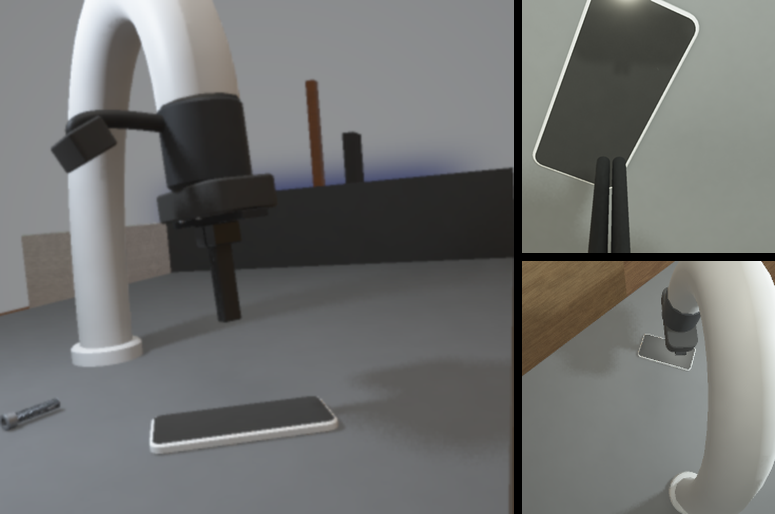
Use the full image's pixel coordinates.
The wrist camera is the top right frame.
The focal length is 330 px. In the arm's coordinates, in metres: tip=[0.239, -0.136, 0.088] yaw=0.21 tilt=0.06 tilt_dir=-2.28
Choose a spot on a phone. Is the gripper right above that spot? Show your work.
Phone: pixel (612, 83)
Where the gripper would land: (617, 103)
Error right in the image ≈ -0.004 m
Error up in the image ≈ 0.014 m
Image right, in the arm's axes = (cos(yaw), sin(yaw)) = (cos(0.21), sin(0.21)) = (0.978, 0.208)
Image up, in the arm's axes = (-sin(yaw), cos(yaw)) = (-0.208, 0.978)
Move = error right × image right + error up × image up = -0.004 × (0.978, 0.208) + 0.014 × (-0.208, 0.978) = (-0.007, 0.013) m
Goal = tip + move = (0.239, -0.136) + (-0.007, 0.013) = (0.232, -0.123) m
Distance to move = √((-0.007)² + 0.013²) = 0.015 m
Lined up (within 0.02 m)? 0.015 < 0.02, so yes
